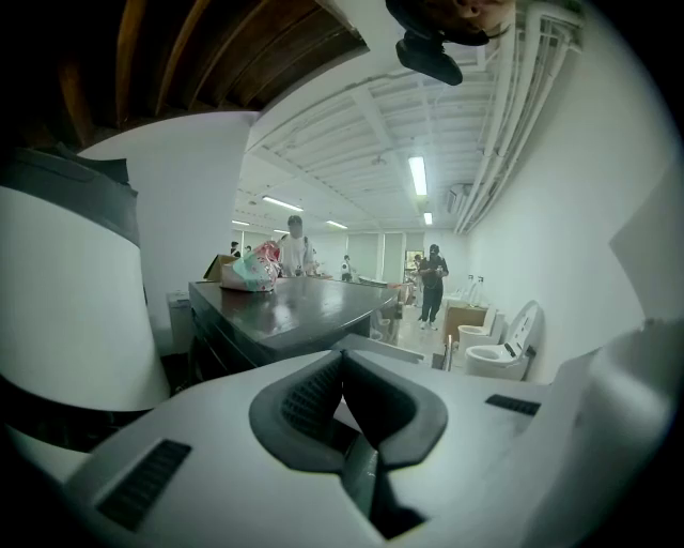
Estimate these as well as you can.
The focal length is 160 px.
pixel (269, 300) depth from viewpoint	0.4 m.
pixel (369, 132) z-depth	1.8 m.
more distant of pixel (321, 146) / pixel (282, 297)	Pixel (321, 146).
pixel (360, 167) camera distance	2.7 m.
pixel (266, 132) depth from viewpoint	1.5 m.
measured distance pixel (282, 297) to pixel (324, 330)	0.2 m.
estimated depth of pixel (324, 330)	0.2 m.
